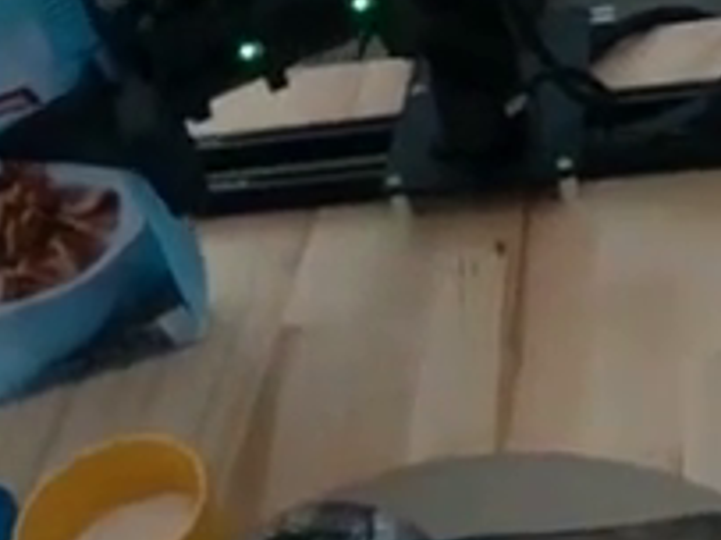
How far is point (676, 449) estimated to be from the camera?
0.541m

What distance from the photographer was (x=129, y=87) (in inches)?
21.17

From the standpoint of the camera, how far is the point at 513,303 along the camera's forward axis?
657 mm

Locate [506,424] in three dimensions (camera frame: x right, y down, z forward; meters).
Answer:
(0.076, 0.079, 0.583)

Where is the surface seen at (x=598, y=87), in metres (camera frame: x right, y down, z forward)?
(0.155, -0.117, 0.748)

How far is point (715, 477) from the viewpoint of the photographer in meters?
0.521

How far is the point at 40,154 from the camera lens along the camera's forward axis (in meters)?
0.602

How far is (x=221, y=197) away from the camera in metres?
0.805

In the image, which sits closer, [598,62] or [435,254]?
[435,254]

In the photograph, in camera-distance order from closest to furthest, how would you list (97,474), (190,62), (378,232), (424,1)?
(97,474) < (190,62) < (424,1) < (378,232)

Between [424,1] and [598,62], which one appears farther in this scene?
[598,62]

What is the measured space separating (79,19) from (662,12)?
462 millimetres

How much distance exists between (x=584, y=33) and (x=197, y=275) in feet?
1.077

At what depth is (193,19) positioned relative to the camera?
1.805 ft

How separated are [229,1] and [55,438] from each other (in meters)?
0.272

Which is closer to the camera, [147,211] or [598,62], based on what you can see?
[147,211]

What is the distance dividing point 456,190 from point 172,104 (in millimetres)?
237

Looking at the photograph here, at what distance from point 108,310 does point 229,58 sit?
0.187 meters

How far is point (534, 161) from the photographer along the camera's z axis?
0.726 metres

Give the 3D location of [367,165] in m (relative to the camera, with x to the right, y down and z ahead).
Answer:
(0.007, -0.069, 0.786)

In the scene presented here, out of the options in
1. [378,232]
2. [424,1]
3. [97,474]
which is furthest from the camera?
[378,232]

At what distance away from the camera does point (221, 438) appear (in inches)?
24.84

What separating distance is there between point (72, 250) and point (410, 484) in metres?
0.232
